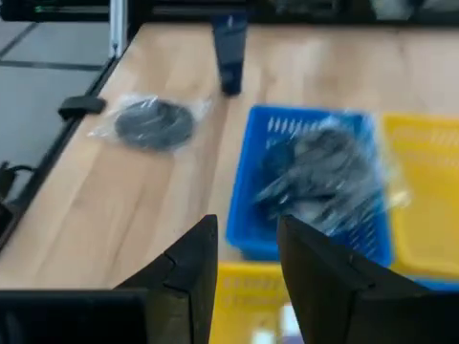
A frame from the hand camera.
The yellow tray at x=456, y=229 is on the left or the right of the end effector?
The answer is right.

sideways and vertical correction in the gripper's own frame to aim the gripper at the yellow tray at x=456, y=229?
Move 202 millimeters to the right and 87 millimeters down.

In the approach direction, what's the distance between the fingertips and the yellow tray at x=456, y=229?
About 141 millimeters along the axis.

